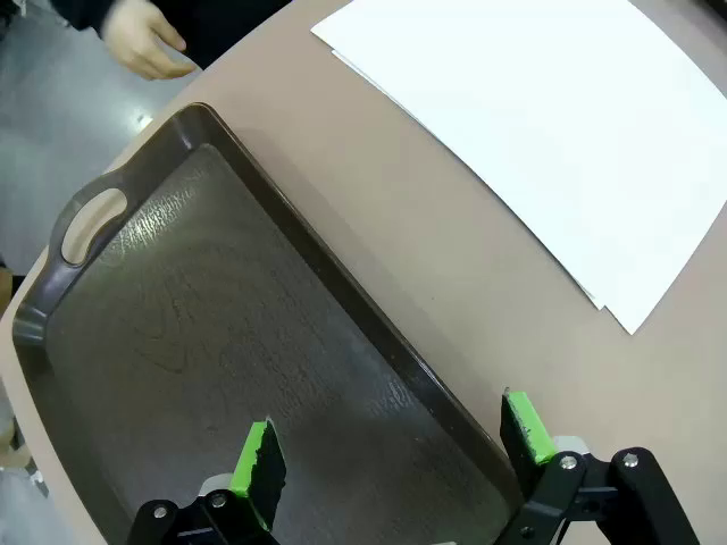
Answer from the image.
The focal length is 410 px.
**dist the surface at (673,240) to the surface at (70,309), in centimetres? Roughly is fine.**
46 cm

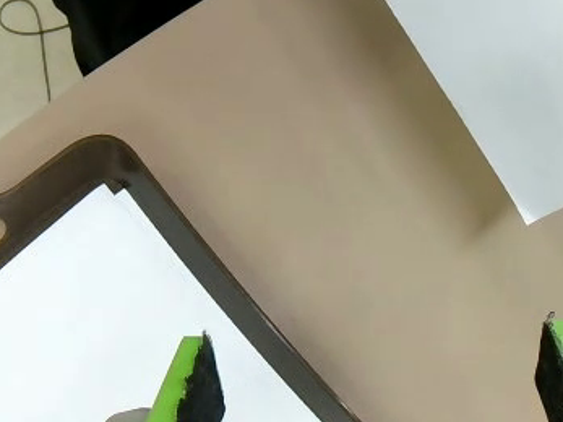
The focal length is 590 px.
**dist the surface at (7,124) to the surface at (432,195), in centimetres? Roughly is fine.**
116 cm

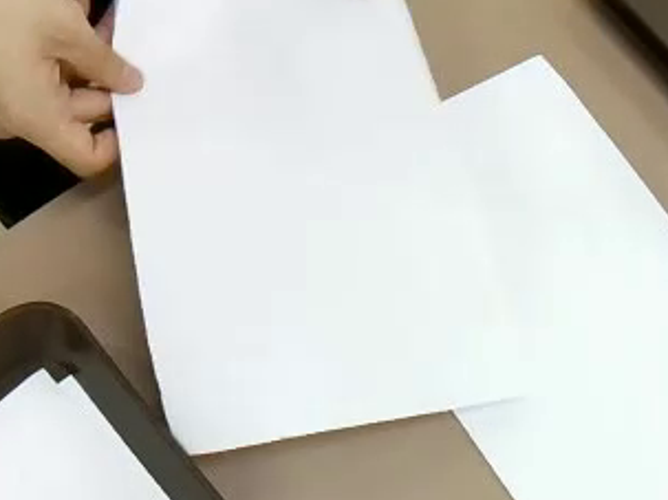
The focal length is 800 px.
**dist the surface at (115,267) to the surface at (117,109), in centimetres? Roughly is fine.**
8 cm

